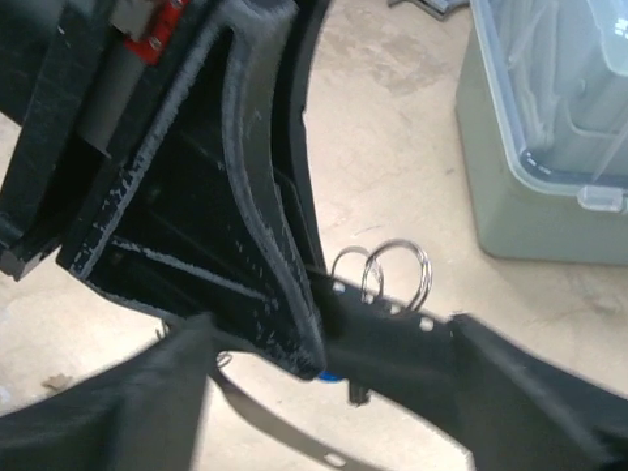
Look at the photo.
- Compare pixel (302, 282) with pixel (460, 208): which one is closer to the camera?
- Pixel (302, 282) is closer.
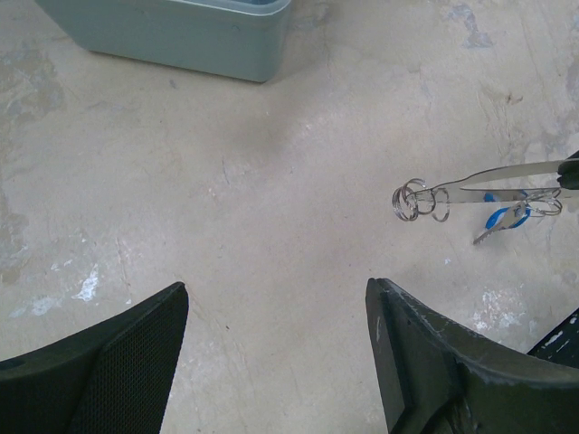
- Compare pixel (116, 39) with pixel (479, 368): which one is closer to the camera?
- Pixel (479, 368) is closer.
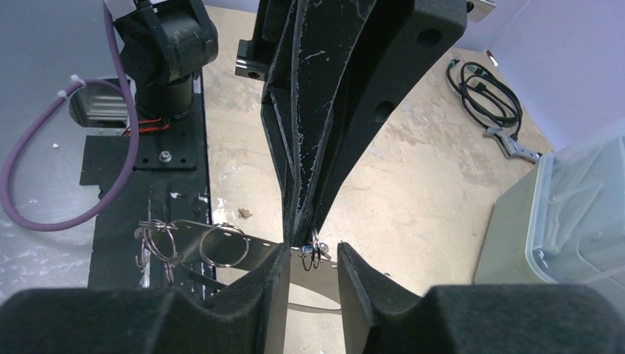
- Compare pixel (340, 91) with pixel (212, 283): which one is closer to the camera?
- Pixel (340, 91) is closer.
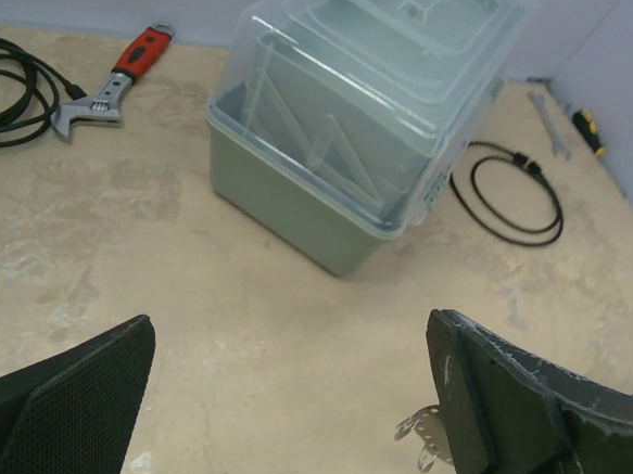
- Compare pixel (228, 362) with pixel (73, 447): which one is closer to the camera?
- Pixel (73, 447) is closer.
